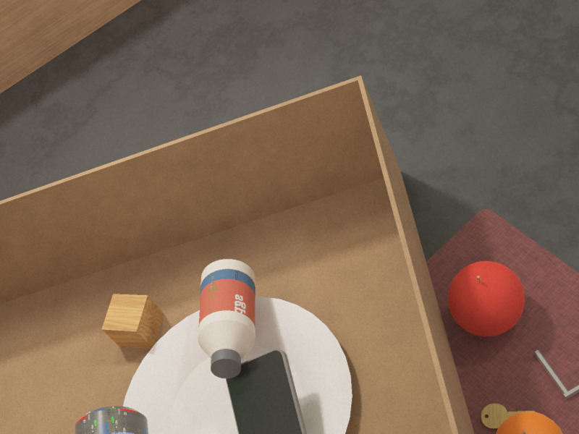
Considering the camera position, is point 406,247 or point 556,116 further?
point 556,116

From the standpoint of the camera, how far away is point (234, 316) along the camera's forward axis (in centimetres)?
103.1

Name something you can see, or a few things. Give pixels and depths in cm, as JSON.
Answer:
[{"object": "hex key", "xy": [555, 377], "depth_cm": 97.6}, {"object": "block", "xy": [132, 321], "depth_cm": 111.8}]

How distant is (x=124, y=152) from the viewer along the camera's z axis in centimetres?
132.7

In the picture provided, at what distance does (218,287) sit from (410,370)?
21.2 centimetres

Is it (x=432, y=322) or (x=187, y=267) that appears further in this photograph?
(x=187, y=267)

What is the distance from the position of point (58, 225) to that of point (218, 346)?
0.256 metres

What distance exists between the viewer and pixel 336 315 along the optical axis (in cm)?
109.2

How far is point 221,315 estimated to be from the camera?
103.1 cm

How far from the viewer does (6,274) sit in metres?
1.206

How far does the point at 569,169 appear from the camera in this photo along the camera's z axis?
110.0cm

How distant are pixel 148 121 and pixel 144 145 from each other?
1.48 inches

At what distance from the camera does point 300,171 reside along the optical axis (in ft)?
3.727

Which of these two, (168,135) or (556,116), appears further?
(168,135)

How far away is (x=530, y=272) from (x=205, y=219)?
37.0cm

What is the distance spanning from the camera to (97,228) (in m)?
1.162

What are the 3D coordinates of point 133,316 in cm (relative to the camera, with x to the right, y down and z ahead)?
(-17.0, 10.8, 112.2)

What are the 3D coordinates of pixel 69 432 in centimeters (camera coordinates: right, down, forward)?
(-23.8, 23.5, 112.0)
